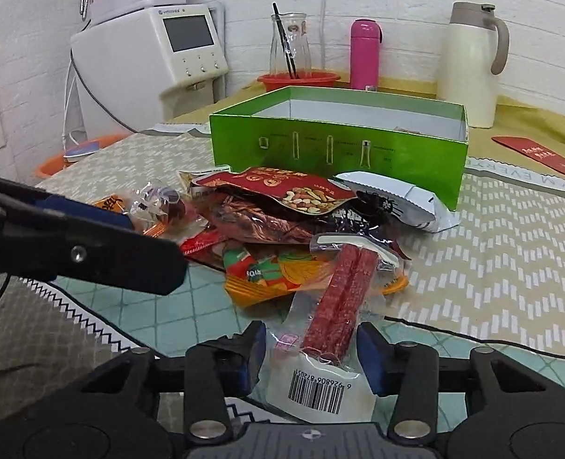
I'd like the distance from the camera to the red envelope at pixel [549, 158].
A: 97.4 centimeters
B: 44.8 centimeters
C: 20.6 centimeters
B: 44.8 centimeters
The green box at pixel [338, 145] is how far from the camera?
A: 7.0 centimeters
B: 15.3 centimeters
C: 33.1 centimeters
C: 33.1 centimeters
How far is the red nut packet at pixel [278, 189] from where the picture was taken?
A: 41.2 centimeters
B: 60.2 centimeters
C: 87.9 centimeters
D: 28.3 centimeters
D: 28.3 centimeters
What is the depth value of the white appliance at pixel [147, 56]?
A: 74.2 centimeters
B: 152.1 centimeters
A: 74.2 centimeters
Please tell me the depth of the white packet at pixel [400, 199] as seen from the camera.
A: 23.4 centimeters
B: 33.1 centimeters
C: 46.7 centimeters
A: 23.4 centimeters
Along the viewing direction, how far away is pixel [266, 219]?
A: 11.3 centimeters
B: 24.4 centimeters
B: 24.4 centimeters
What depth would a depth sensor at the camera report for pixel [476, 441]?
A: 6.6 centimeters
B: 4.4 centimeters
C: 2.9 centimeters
B: 4.4 centimeters
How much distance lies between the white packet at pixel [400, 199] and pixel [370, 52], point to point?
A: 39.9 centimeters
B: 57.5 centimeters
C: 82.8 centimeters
B: 57.5 centimeters
